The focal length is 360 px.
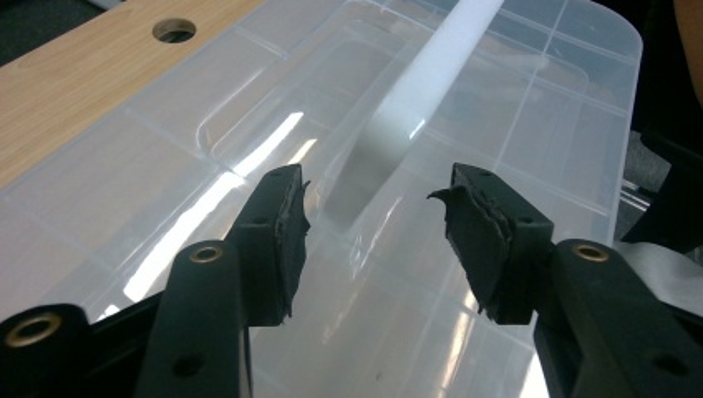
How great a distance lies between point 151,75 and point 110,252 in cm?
21.2

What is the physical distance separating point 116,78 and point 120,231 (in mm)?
193

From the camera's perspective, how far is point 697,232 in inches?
16.37

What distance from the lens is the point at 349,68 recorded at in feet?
1.274

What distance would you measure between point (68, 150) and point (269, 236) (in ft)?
1.110

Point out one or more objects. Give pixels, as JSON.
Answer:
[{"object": "handle", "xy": [415, 100]}]

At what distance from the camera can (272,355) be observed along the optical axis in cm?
25.1

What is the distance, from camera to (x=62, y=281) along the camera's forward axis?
25.9 centimetres

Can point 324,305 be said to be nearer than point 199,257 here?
No

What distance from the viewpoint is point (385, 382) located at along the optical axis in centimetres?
25.0

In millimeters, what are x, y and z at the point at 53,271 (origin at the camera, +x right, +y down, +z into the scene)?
(-219, 53, 262)

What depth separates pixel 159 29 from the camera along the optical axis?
1.432 feet

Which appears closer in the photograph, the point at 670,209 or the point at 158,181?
the point at 158,181

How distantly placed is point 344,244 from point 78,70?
34.3cm

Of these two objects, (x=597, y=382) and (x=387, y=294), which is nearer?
(x=597, y=382)

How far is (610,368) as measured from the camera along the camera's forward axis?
0.168ft

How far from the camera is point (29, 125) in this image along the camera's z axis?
1.100 ft

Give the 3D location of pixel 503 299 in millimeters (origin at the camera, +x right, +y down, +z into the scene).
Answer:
(36, 24, 85)
